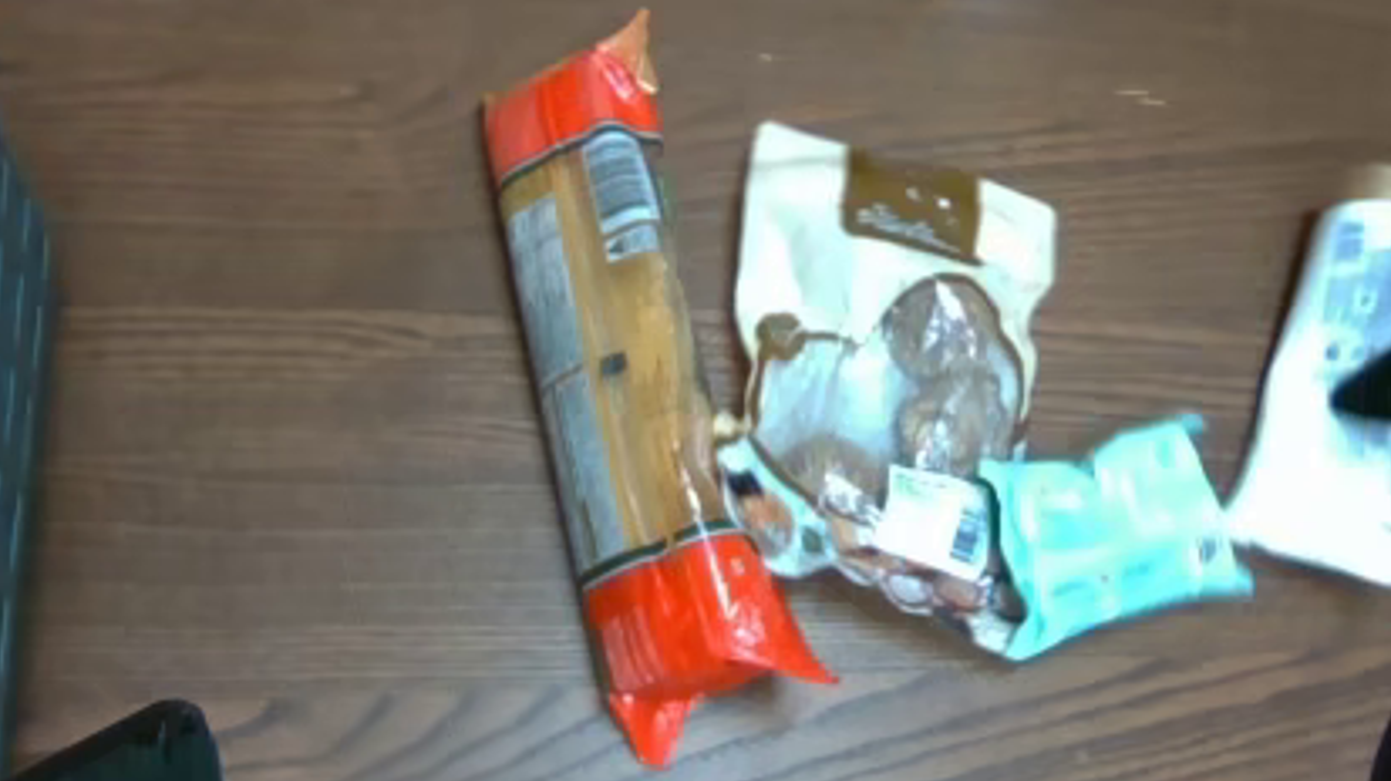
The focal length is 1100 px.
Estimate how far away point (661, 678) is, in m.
0.394
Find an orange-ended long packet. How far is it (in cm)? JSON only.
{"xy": [685, 604], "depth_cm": 38.9}
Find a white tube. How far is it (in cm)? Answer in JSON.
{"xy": [1321, 489], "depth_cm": 48.7}
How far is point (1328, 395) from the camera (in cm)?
50.2
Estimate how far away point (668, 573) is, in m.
0.394
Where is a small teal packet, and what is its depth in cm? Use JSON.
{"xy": [1113, 526], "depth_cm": 46.0}
